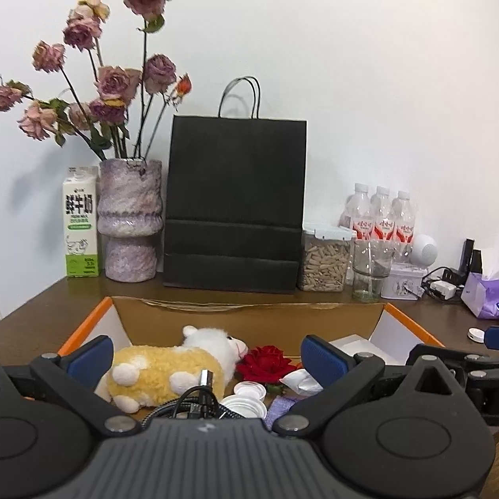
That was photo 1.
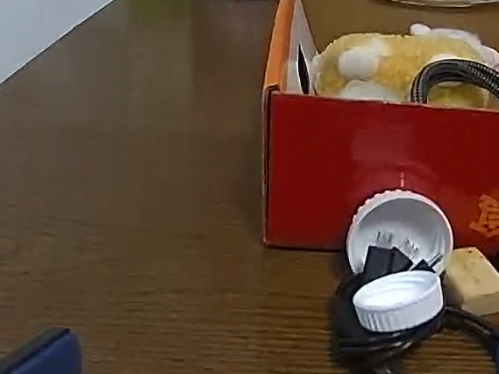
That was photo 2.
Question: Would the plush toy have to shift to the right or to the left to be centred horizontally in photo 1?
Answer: right

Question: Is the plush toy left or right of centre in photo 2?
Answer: right

